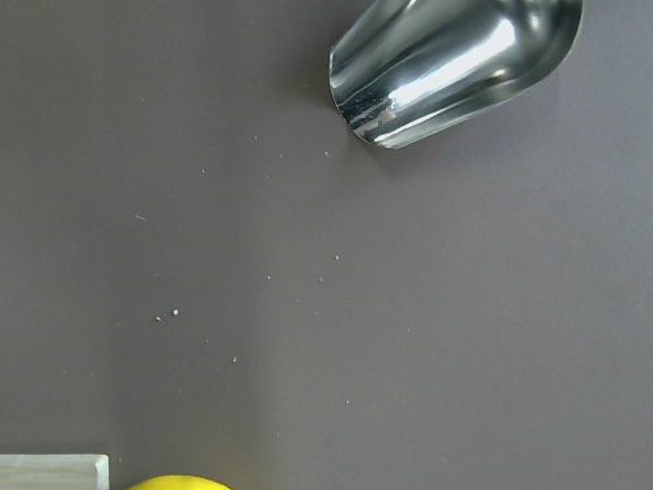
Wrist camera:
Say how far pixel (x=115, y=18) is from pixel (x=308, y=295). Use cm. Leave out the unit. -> 20.6
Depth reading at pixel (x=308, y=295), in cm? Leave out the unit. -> 37.1
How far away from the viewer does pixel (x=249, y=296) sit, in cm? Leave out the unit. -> 37.2
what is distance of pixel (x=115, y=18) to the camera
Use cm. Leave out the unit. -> 36.8
